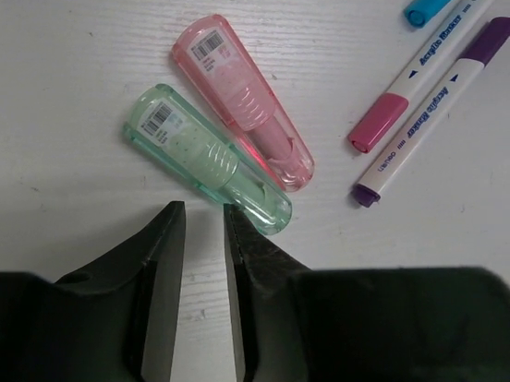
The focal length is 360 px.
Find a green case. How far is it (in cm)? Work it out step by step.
Position in the image: (205, 159)
Opposite edges: (136, 102), (282, 228)
Span in the image = √((282 - 136)² + (228 - 102)²) = 193 px
Physical span ≈ 8.4 cm
Distance = focal length · physical span / span in the image = 360 · 8.4 / 193 = 15.7 cm
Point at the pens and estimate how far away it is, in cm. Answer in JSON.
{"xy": [442, 41], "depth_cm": 17.5}
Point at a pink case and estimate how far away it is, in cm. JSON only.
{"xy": [242, 101], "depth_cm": 15.1}
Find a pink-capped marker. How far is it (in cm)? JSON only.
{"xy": [422, 58], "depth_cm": 17.5}
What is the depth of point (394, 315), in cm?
3.1
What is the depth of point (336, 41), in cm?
17.1
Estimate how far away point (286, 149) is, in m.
0.159
